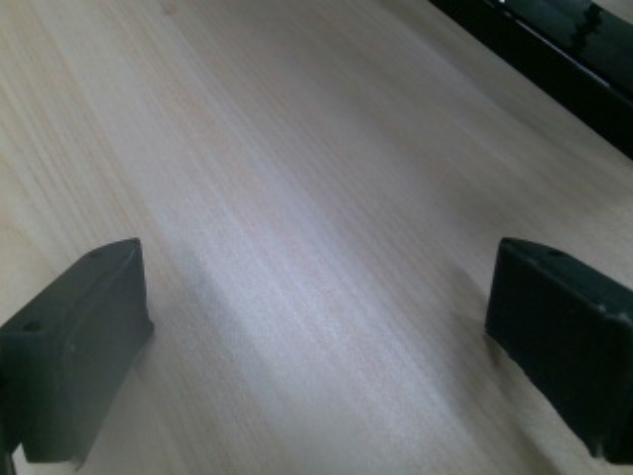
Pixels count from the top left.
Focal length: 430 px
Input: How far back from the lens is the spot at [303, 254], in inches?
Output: 4.4in
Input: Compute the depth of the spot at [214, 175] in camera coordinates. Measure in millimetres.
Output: 121mm
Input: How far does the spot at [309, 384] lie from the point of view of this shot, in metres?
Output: 0.096m
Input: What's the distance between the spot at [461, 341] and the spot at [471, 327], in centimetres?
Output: 0.4cm
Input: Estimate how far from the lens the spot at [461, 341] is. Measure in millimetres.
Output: 103mm
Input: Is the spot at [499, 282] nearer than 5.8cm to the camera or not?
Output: no
